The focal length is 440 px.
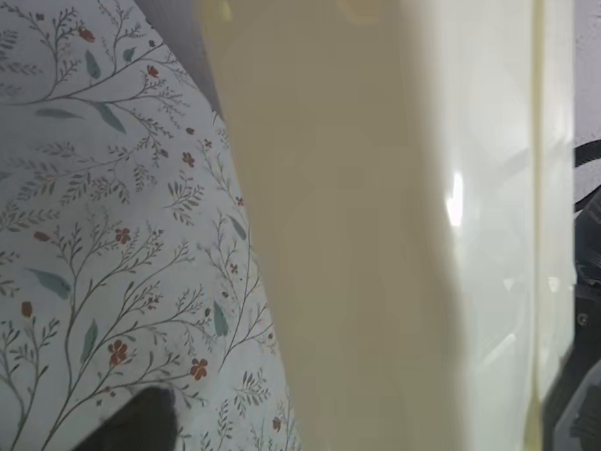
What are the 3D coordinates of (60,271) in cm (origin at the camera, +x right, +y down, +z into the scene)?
(-16.4, 2.6, 35.9)

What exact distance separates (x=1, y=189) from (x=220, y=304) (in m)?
0.193

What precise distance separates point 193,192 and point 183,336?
13.7 centimetres

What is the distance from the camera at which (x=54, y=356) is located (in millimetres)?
337

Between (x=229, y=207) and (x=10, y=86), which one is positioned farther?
(x=229, y=207)

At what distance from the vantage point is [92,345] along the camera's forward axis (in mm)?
357

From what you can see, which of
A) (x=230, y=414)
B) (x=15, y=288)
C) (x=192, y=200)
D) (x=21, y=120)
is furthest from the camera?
(x=192, y=200)

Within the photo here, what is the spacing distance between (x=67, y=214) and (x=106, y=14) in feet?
0.734

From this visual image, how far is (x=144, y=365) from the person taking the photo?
38.0 centimetres

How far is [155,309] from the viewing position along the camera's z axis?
0.404m

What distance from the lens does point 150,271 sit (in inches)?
16.22

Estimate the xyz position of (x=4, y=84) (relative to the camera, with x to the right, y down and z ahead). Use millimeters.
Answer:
(-220, -105, 375)

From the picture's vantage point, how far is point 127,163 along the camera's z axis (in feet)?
1.424

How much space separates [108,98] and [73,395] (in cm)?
24.2

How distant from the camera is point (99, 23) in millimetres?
468

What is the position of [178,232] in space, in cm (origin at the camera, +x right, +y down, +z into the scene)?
(-10.9, 0.2, 44.8)

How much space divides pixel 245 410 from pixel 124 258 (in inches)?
6.50

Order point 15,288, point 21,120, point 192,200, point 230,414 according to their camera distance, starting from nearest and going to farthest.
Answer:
point 15,288 → point 21,120 → point 230,414 → point 192,200

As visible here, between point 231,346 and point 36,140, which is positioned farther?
point 231,346

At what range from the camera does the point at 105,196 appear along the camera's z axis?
0.405m

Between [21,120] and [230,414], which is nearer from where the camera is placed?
[21,120]

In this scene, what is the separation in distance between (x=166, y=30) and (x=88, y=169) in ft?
0.909

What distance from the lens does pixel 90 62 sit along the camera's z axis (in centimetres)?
44.3
